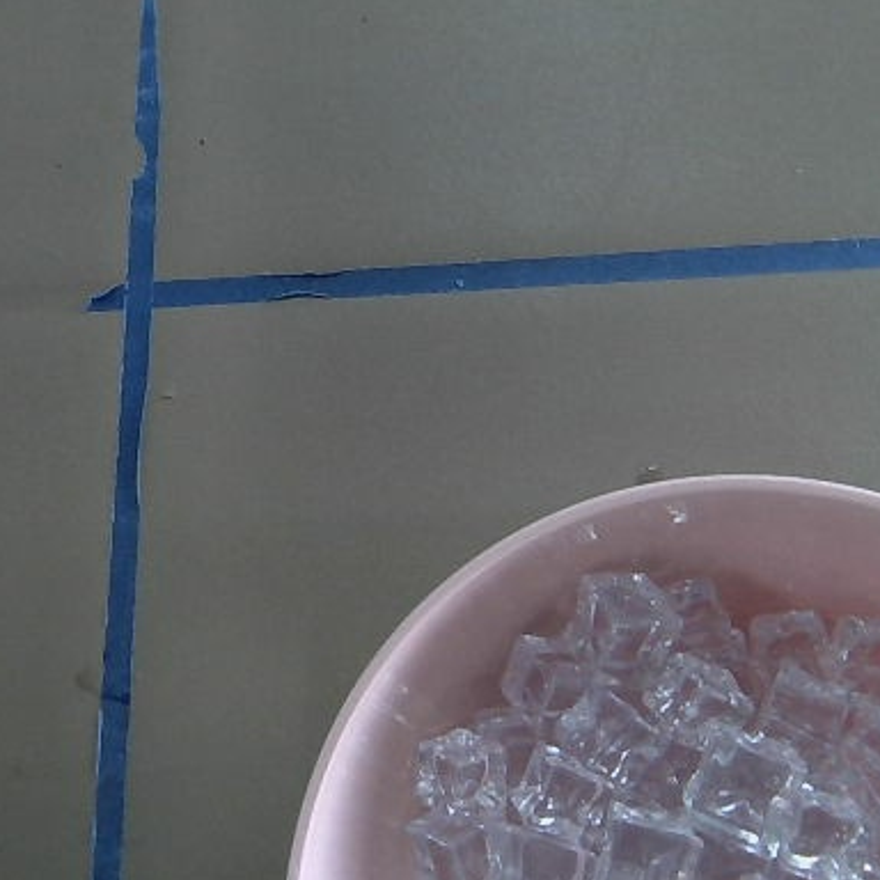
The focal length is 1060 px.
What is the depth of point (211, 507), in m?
0.360
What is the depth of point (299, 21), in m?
0.394
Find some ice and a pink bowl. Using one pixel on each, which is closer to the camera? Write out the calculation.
Ice: pixel (459, 764), depth ≈ 28.9 cm
Pink bowl: pixel (780, 541), depth ≈ 26.3 cm
Comparison: 26.3 < 28.9
Closer to the camera: pink bowl
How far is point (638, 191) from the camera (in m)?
0.360
